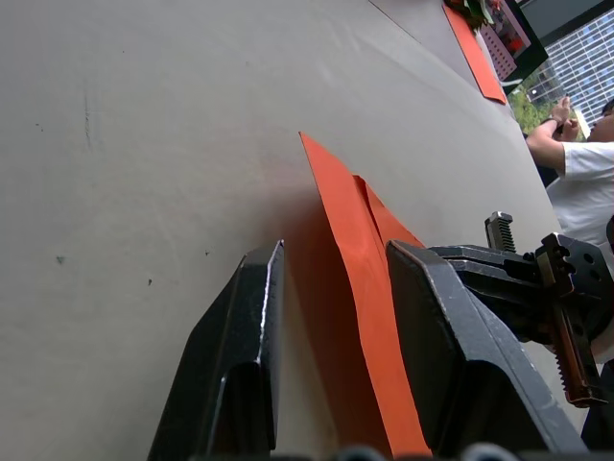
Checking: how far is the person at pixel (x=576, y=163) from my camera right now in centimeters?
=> 96.4 centimeters
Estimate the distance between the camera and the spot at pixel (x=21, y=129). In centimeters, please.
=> 10.9 centimeters
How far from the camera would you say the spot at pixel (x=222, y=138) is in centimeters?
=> 16.5 centimeters
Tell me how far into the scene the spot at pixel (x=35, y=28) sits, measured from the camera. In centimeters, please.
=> 12.4 centimeters
